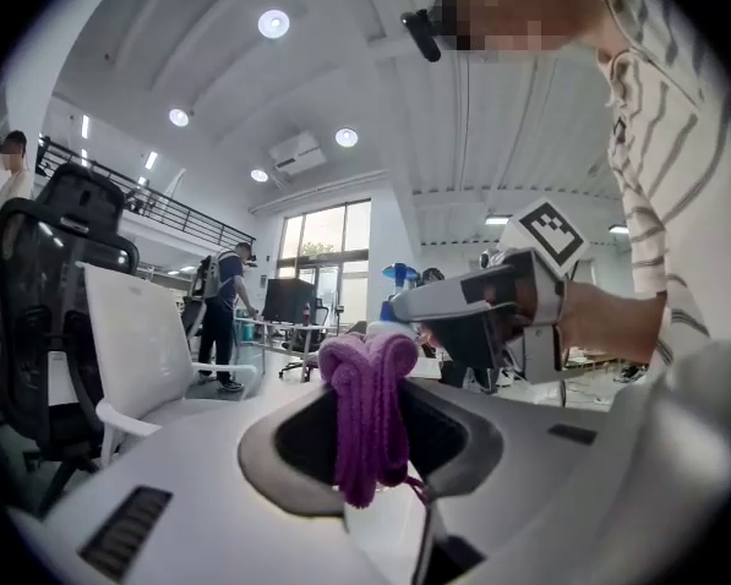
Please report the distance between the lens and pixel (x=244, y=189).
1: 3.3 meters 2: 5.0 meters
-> 2
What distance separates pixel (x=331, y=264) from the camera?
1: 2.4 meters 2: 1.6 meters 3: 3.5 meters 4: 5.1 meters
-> 4
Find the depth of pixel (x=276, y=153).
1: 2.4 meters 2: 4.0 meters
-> 2
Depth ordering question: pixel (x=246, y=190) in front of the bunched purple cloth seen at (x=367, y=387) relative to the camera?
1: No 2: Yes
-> 1
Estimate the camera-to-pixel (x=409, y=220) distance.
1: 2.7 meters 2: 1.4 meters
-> 1
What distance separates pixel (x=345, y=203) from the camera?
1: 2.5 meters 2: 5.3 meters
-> 2
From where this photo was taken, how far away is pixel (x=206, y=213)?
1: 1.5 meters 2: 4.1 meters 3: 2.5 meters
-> 2
